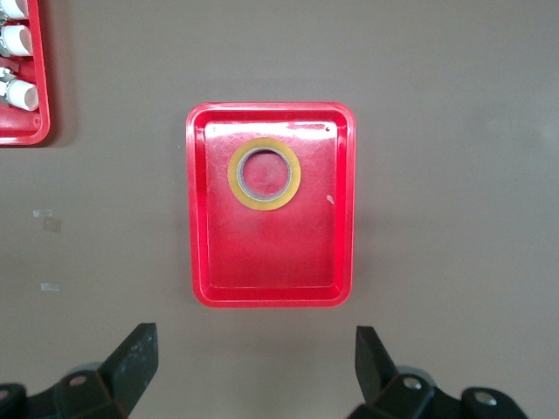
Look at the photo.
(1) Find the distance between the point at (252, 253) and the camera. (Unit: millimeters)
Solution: About 581 mm.
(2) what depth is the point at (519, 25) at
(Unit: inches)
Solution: About 21.0 in.
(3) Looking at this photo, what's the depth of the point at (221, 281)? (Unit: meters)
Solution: About 0.587 m.
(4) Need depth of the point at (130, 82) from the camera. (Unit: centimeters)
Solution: About 54.1 cm.
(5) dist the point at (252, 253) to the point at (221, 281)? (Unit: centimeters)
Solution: About 7.4 cm.
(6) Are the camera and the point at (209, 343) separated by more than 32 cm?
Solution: Yes.
